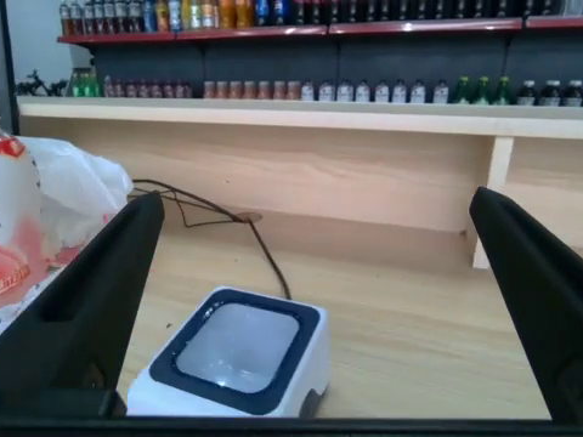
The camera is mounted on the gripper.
Does the spot at (219,180) appear deeper in the image than the spot at (435,228)?

Yes.

What's the z-distance of the spot at (249,20) from the camera (inches)? Leave out the unit.

74.7

If I drew a straight line from the spot at (435,228) to the spot at (219,180), how long would it be (inches)? Leave out the unit.

14.0

What's the distance from my viewpoint to the spot at (498,316) (inches)? Leave out the unit.

15.4

